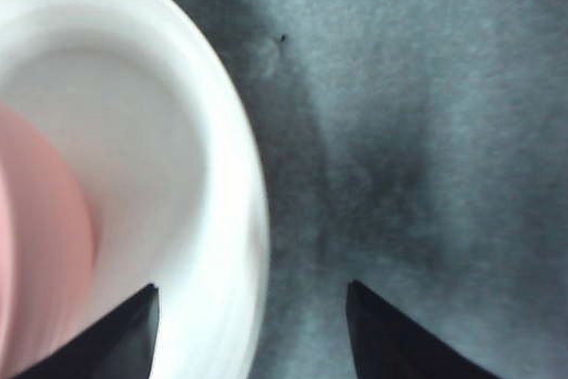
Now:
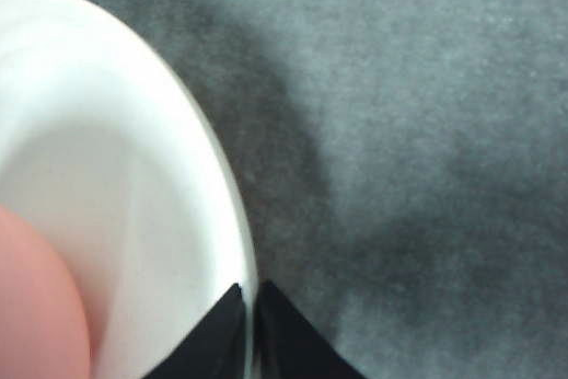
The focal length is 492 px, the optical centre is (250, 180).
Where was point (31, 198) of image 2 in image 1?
out of view
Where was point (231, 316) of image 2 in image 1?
on the gripper
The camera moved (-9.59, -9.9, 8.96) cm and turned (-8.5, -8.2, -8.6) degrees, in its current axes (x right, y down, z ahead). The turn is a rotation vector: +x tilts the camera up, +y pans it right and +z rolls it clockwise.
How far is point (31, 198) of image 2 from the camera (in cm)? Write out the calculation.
In image 1: out of view, so can't triangulate
Depth by eye ≈ 19.4 cm
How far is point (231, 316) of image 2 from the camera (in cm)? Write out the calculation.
In image 1: it moves with the camera, so can't triangulate
Depth by eye ≈ 10.2 cm
